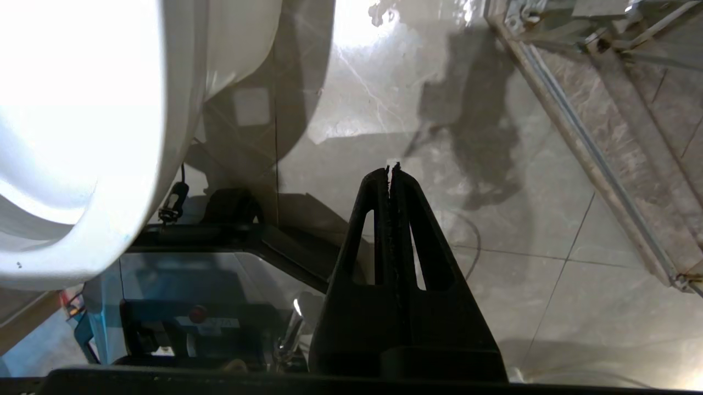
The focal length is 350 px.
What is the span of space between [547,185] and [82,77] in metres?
0.70

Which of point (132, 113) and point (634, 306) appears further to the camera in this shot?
point (634, 306)

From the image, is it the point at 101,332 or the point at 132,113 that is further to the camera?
the point at 101,332

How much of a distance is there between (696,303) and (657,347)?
0.12 m

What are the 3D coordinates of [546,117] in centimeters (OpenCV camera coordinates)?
(32.8, -13.6, 58.0)

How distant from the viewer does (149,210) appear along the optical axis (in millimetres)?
282

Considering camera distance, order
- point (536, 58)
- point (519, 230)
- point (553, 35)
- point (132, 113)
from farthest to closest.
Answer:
point (519, 230) > point (536, 58) > point (553, 35) > point (132, 113)

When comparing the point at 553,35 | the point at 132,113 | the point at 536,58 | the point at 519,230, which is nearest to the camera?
the point at 132,113

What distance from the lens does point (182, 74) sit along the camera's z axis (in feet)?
0.86

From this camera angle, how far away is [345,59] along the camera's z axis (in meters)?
0.60

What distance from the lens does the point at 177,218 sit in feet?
1.98

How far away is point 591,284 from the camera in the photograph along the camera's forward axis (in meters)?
0.68

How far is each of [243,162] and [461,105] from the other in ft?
1.43

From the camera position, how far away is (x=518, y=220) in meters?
0.66

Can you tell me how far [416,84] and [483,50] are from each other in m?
0.12

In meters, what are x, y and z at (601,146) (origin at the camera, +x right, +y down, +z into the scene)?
(0.396, -0.083, 0.545)

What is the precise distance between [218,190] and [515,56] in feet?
1.88

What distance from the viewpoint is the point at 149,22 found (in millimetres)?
219

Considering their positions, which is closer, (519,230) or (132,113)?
(132,113)

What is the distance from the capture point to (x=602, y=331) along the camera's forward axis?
2.333ft

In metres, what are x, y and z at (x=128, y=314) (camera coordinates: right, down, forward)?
(-0.378, 0.199, 0.598)

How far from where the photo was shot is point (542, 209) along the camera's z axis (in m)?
0.64

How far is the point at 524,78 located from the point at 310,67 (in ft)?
1.17
